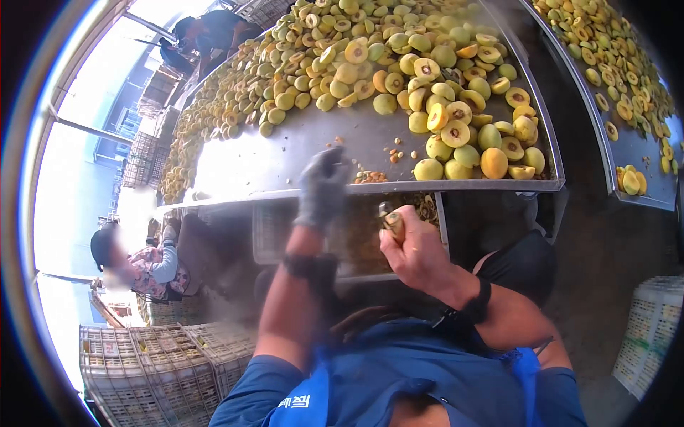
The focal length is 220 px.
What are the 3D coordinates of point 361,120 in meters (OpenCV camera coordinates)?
(0.001, -0.259, 0.543)

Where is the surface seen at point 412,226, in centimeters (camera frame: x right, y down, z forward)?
(7.0, 1.1, 29.2)

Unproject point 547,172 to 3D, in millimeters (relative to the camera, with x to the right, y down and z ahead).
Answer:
(408, -99, 342)

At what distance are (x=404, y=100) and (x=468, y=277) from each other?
0.415m

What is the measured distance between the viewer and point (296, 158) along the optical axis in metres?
0.606

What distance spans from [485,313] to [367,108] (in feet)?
1.807

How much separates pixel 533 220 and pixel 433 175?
0.448m

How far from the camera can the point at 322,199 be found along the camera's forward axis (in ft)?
1.125

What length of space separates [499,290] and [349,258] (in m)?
0.544

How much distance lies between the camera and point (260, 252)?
845 mm

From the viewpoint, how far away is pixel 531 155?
34.5cm

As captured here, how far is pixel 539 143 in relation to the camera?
354mm

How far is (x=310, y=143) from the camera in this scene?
23.47 inches

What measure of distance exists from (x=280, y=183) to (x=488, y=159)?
0.556 meters

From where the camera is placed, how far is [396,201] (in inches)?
29.32

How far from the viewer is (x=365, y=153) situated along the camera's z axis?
1.708 feet

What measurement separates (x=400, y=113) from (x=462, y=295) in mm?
447

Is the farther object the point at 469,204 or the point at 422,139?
the point at 469,204

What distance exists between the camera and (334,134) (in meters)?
0.564
